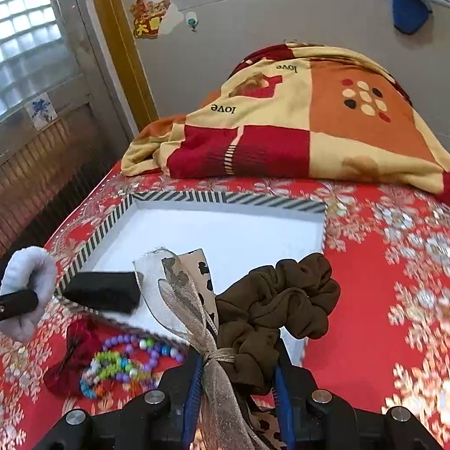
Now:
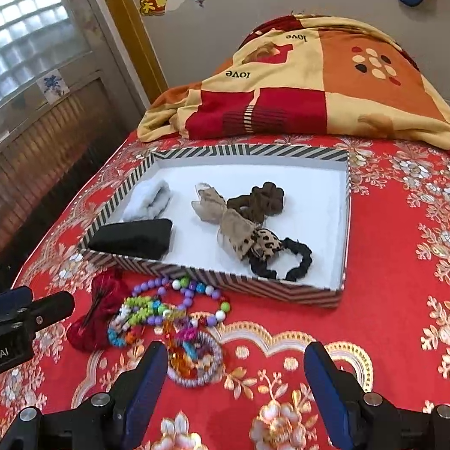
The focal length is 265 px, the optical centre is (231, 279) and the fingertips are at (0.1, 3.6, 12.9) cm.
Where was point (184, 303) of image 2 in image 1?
[150, 363]
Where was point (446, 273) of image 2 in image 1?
[418, 338]
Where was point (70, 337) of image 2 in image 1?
[46, 381]
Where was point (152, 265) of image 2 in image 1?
[121, 325]
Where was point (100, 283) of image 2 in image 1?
[74, 332]
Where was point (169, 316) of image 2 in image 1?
[135, 377]
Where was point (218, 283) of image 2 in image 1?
[181, 348]
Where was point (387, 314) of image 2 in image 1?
[349, 384]
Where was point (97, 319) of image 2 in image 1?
[71, 369]
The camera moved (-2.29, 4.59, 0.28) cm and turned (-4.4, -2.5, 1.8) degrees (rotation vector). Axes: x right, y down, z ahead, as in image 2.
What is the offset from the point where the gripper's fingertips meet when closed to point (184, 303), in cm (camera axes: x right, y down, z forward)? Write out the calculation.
In image 1: (150, 363)
Lens distortion: too large to triangulate
Estimated depth ≈ 26.4 cm
Right of the camera = (x - centre x) * depth / focal length = (184 - 231) * 26.4 / 265 = -4.7 cm
Down from the camera = (y - centre y) * depth / focal length = (303 - 279) * 26.4 / 265 = 2.4 cm
Offset = (right, down, depth) - fingertips = (-4.7, 2.4, 26.4) - (0.1, 3.6, 12.9) = (-4.8, -1.2, 13.5) cm
Between the fingers? no
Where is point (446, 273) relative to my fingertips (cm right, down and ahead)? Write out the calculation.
In image 1: (418, 338)
Lens distortion: too large to triangulate
Estimated depth ≈ 21.8 cm
Right of the camera ≈ 23.4 cm
Down from the camera ≈ -0.6 cm
Offset = (right, down, depth) - fingertips = (23.4, -0.6, 21.8) - (0.1, 3.6, 12.9) = (23.3, -4.2, 8.9) cm
Between the fingers? no
